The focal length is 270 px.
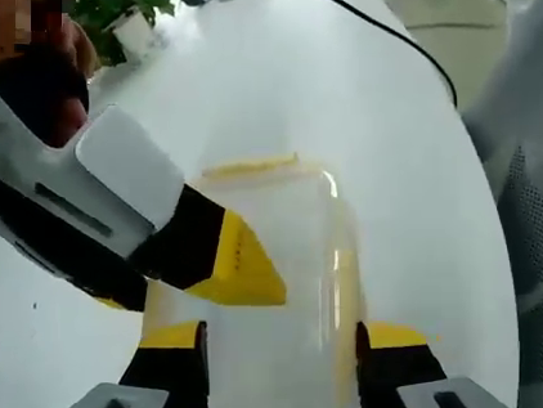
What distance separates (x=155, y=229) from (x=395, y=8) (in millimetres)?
2324

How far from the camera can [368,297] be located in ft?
0.56

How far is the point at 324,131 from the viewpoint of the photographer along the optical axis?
0.807 ft

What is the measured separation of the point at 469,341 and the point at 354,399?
0.283ft

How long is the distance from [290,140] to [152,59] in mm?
452

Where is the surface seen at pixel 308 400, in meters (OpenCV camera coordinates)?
(0.024, 0.135, 0.150)

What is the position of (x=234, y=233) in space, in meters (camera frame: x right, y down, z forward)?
(-0.012, 0.010, 0.090)

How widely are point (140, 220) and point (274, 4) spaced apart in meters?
0.54

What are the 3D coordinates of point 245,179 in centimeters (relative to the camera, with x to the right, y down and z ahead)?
(-2.4, -2.3, 25.1)

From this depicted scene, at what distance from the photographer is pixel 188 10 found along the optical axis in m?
0.62

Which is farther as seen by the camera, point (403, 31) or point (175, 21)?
point (175, 21)

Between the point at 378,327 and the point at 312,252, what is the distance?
0.11 metres

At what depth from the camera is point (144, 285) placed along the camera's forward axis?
0.14m

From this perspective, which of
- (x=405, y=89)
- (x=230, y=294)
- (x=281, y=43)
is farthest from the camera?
(x=281, y=43)

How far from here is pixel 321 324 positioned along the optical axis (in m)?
0.17

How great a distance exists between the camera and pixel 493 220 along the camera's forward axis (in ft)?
0.51

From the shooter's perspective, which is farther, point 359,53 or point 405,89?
point 359,53

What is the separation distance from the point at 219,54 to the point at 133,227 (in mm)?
412

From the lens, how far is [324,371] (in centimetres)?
15.7

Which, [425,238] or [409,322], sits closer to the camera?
[409,322]

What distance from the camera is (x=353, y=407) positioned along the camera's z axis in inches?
5.46

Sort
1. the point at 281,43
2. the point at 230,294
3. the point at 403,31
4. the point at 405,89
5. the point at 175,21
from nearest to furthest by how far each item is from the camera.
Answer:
the point at 230,294 → the point at 405,89 → the point at 403,31 → the point at 281,43 → the point at 175,21

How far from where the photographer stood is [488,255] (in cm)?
14.9
